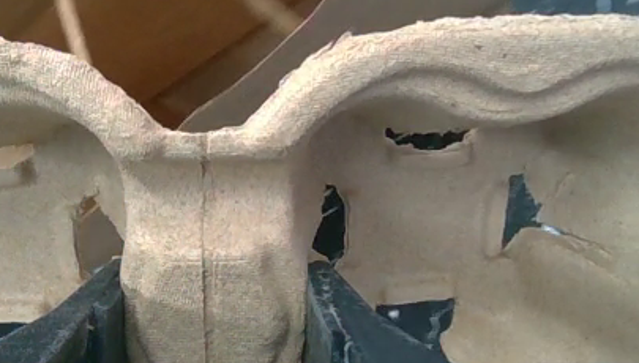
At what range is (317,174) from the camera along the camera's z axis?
0.14 meters

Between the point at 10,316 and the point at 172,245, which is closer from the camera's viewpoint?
the point at 172,245

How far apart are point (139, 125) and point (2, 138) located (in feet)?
0.11

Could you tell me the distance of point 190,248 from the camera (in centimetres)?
11.6

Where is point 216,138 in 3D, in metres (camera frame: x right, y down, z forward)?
(-0.017, -0.007, 0.113)

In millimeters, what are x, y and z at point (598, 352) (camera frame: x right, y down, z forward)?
(59, 37, 152)

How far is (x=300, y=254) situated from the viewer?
0.12m

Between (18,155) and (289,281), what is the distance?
0.226 feet

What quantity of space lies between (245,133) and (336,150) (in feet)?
0.11

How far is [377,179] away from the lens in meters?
0.15

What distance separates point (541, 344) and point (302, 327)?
0.06 meters

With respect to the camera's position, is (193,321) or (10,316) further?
(10,316)

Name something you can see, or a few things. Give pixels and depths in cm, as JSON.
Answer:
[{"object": "pulp cup carrier", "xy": [212, 172], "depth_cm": 11.5}]

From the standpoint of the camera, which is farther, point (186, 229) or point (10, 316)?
point (10, 316)

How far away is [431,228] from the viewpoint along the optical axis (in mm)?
161

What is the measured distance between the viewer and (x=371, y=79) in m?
0.11

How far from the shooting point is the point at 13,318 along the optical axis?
15.6 cm

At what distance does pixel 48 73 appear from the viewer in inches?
4.17
